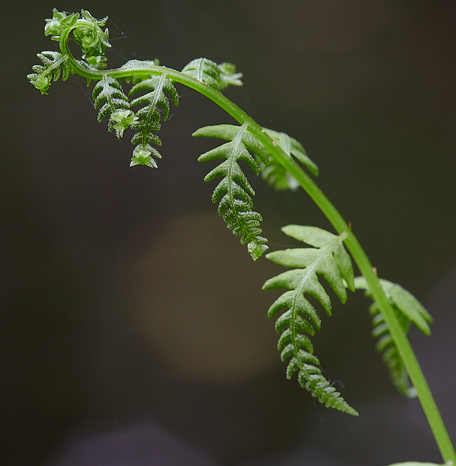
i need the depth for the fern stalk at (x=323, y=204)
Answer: Around 4.7 in
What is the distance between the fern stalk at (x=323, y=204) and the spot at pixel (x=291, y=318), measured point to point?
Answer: Around 1.0 in
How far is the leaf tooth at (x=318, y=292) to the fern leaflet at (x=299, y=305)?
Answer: Around 0.2 in
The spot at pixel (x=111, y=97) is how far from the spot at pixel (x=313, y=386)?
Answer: Around 2.6 in
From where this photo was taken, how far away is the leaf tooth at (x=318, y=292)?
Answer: Around 4.5 in
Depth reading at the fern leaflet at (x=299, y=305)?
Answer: Around 4.4 in
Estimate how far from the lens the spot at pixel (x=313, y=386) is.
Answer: Around 4.3 in
